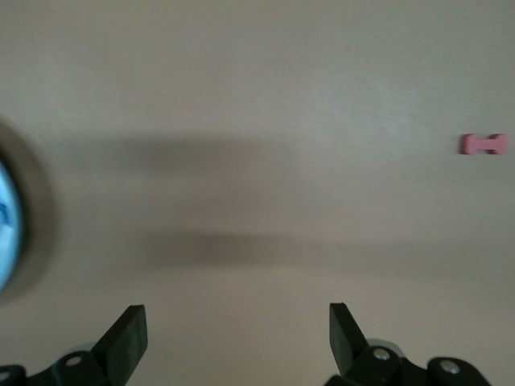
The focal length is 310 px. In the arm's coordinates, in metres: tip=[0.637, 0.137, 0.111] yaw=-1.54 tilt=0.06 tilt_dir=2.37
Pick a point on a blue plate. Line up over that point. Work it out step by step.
Blue plate: pixel (11, 220)
Spot straight below the gripper: (251, 241)
Offset right in the picture ≈ -0.199 m
Offset up in the picture ≈ 0.025 m
Picture right, in the arm's axes = (cos(yaw), sin(yaw)) = (cos(-1.54), sin(-1.54)) = (0.031, -1.000)
Picture up, in the arm's axes = (-sin(yaw), cos(yaw)) = (1.000, 0.031)
Move = offset right · picture right + offset up · picture up = -0.199 · (0.031, -1.000) + 0.025 · (1.000, 0.031) = (0.019, 0.200) m
New position = tip + move = (0.637, 0.137) + (0.019, 0.200) = (0.656, 0.337) m
Length of the move = √(0.019² + 0.200²) = 0.201 m
Lined up already (within 0.02 m)? 0.201 ≥ 0.02, so no
